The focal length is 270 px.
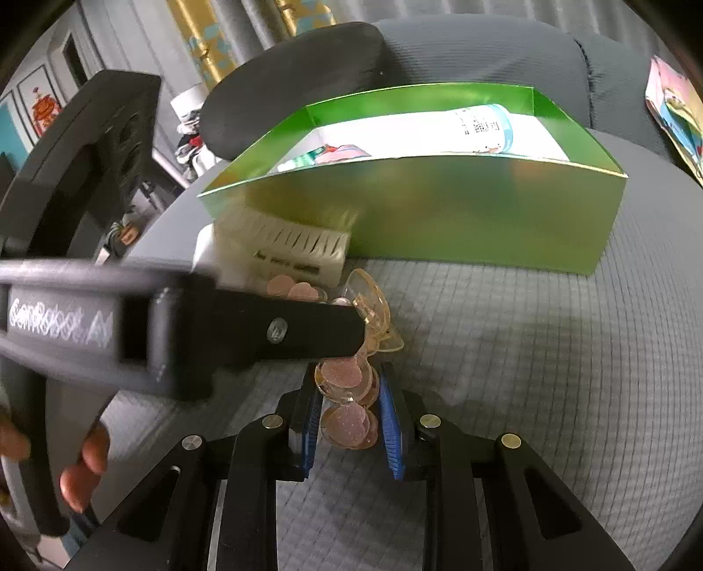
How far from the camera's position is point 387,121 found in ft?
0.818

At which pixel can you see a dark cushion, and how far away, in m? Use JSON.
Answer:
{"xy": [299, 83], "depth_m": 0.284}

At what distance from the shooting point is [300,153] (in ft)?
0.876

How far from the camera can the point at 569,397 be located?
8.5cm

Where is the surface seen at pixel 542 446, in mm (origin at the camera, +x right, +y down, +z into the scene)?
(80, 60, 78)

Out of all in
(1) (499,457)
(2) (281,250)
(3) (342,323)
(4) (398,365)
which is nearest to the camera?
(1) (499,457)

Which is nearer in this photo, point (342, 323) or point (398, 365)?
point (342, 323)

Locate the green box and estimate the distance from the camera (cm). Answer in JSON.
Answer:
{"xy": [439, 220], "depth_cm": 12.7}

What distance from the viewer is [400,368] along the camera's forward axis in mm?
122

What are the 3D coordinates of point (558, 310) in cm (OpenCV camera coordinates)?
(10.9, 0.5, 11.1)

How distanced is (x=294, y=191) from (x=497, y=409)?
0.148 m

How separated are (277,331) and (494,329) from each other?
0.337 ft

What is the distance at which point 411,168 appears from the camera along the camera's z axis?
0.108 meters

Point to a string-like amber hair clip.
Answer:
(347,373)

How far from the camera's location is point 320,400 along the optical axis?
0.096 meters

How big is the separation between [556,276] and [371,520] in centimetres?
15.5

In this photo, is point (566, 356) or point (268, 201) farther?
point (268, 201)

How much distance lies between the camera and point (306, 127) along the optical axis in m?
0.268

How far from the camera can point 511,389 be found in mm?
99

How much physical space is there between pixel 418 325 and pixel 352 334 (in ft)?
0.179
